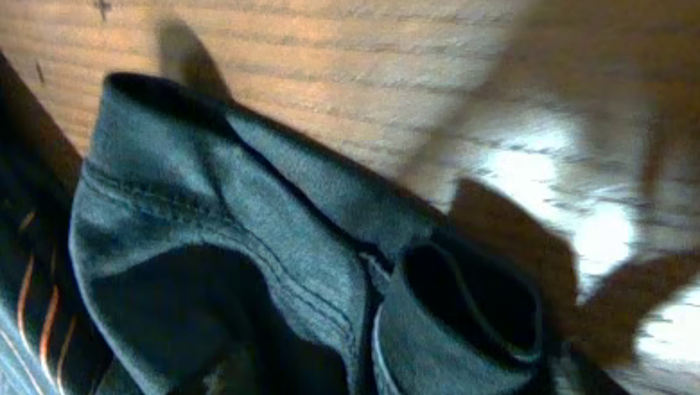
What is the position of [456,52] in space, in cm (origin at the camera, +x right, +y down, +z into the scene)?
(1.5, -2.0, 7.9)

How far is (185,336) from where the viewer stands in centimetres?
11.7

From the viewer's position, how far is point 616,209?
7.5cm

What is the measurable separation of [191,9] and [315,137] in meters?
0.03

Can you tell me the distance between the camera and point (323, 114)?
0.10 metres

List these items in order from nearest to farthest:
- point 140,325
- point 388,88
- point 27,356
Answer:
1. point 388,88
2. point 140,325
3. point 27,356

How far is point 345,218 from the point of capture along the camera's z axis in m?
0.10

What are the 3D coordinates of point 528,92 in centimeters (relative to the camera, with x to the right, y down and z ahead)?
(2.4, -1.4, 7.6)

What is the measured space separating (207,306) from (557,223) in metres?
0.07

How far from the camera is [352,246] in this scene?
10.0 centimetres

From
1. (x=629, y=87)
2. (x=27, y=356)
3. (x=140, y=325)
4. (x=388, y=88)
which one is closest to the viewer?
(x=629, y=87)

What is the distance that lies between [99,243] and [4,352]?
0.254 ft

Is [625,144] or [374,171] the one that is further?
[374,171]

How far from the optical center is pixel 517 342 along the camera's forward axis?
0.08 m

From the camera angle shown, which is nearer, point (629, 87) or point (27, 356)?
point (629, 87)

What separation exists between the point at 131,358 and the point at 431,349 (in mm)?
63

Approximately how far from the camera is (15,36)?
0.15 metres

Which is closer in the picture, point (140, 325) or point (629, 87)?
point (629, 87)

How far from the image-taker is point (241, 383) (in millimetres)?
85

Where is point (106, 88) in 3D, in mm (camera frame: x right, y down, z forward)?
(-44, -20, 109)

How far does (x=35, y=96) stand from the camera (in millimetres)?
155

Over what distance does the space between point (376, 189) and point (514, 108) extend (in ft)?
0.09
